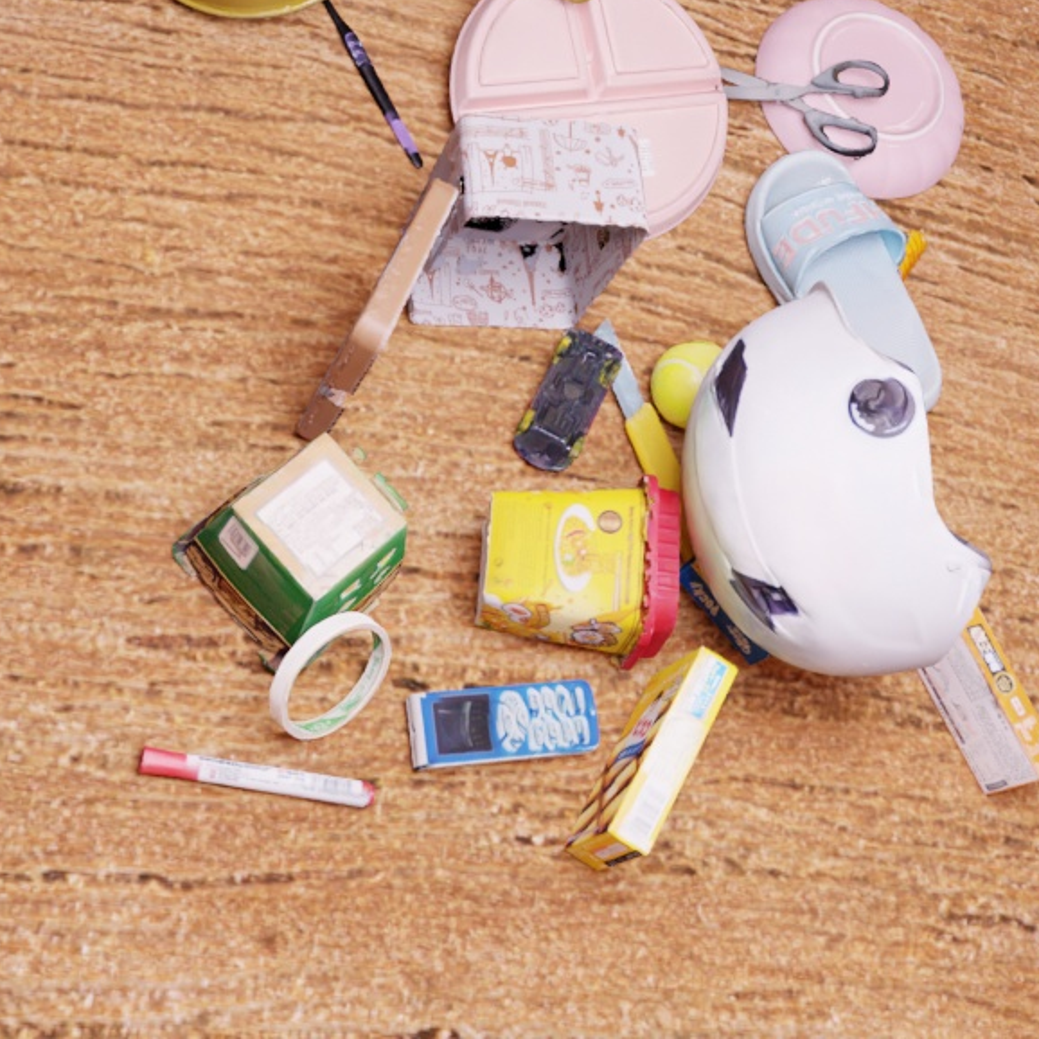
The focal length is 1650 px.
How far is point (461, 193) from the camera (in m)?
1.03
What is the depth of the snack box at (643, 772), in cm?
106.8
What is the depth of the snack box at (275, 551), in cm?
103.7
